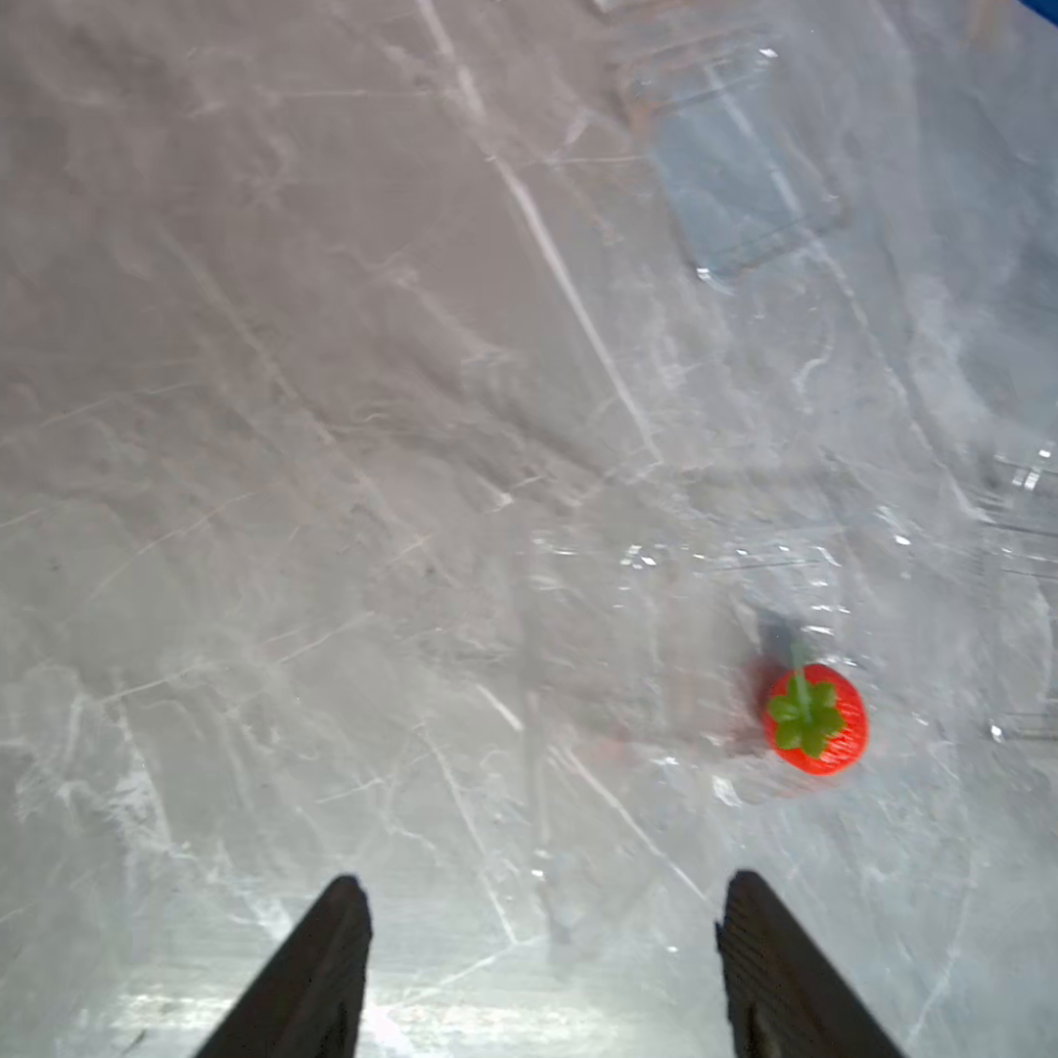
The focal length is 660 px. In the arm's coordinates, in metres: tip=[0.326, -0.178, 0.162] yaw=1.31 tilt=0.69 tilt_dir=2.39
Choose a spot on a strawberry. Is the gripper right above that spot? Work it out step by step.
Strawberry: pixel (815, 720)
Spot straight below the gripper: (404, 746)
Offset right in the picture ≈ 0.150 m
Offset up in the picture ≈ 0.005 m
Picture right, in the arm's axes = (cos(yaw), sin(yaw)) = (cos(1.31), sin(1.31)) = (0.258, 0.966)
Picture up, in the arm's axes = (-sin(yaw), cos(yaw)) = (-0.966, 0.258)
Move = offset right · picture right + offset up · picture up = 0.150 · (0.258, 0.966) + 0.005 · (-0.966, 0.258) = (0.034, 0.146) m
New position = tip + move = (0.326, -0.178) + (0.034, 0.146) = (0.360, -0.032) m
Length of the move = √(0.034² + 0.146²) = 0.150 m
Lined up (within 0.02 m)? 0.150 ≥ 0.02, so no
